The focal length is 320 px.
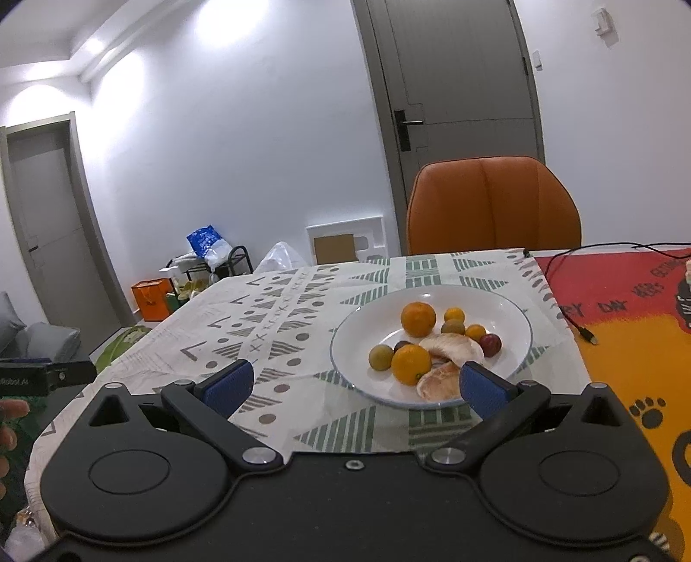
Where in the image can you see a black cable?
(569, 320)

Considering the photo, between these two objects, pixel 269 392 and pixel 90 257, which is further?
pixel 90 257

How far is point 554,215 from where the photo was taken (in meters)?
0.713

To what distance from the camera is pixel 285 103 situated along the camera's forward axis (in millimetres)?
1633

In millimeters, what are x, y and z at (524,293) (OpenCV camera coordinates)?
(235, 11, 402)

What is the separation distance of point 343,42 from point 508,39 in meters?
0.922

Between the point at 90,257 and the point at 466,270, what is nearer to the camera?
the point at 466,270

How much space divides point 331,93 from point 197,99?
942mm

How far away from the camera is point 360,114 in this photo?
5.224ft

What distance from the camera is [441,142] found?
1569 mm

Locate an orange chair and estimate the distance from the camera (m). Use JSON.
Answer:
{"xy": [492, 202], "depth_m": 0.795}

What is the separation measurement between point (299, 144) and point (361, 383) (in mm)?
1734

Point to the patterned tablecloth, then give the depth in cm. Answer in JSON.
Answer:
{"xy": [276, 320], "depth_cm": 47.8}

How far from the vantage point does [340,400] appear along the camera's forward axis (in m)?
0.305

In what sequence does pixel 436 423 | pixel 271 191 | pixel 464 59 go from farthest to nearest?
pixel 271 191
pixel 464 59
pixel 436 423

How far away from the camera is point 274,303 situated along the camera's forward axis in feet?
1.783

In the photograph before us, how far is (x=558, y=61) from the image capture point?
3.091 ft

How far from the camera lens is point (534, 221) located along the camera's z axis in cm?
75.9

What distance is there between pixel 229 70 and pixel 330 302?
1900 mm

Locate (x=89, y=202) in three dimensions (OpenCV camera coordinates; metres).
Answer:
(-2.258, -0.704, 1.985)
